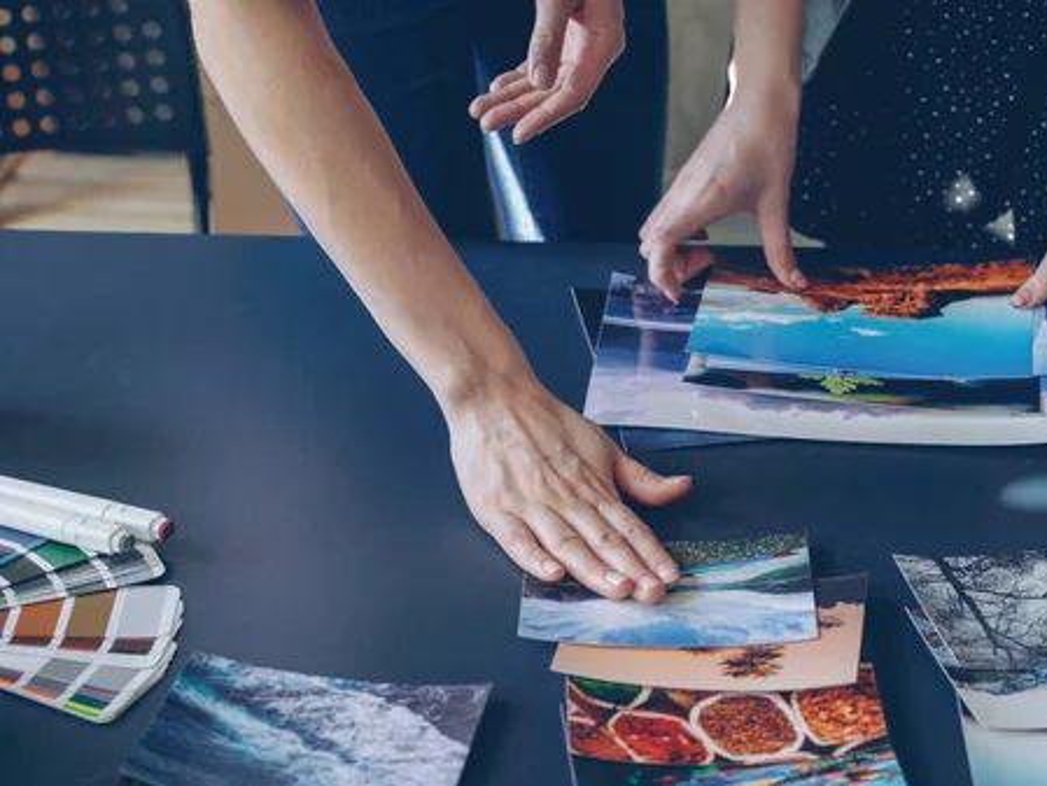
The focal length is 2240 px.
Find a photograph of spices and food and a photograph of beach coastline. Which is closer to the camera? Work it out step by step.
Photograph of spices and food: at (721, 724), depth ≈ 109.3 cm
Photograph of beach coastline: at (733, 411), depth ≈ 130.1 cm
Compare the depths: 109.3 < 130.1
Closer: photograph of spices and food
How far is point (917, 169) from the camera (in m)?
1.52
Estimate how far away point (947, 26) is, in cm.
146.0
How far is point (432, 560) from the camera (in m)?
1.19
